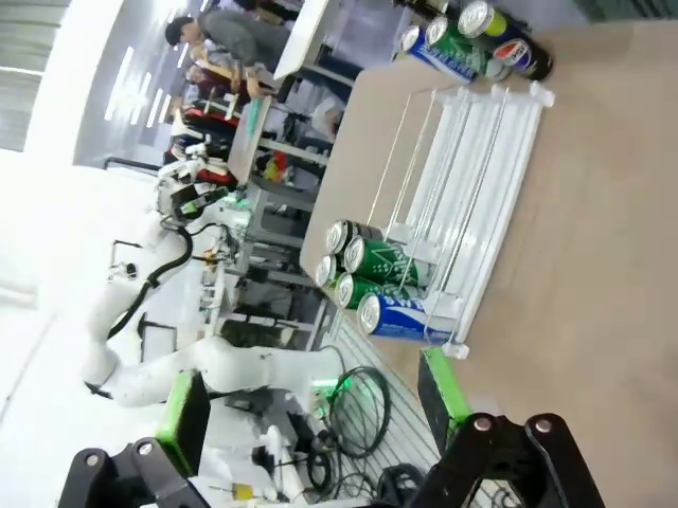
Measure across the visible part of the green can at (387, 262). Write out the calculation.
Real size ≈ 13.4 cm
Edges: (346, 251), (431, 275)
Size in pixels = √((431 - 346)² + (275 - 251)²) = 88 px
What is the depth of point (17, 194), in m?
3.001
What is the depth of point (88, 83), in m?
3.024
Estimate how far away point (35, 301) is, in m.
3.400
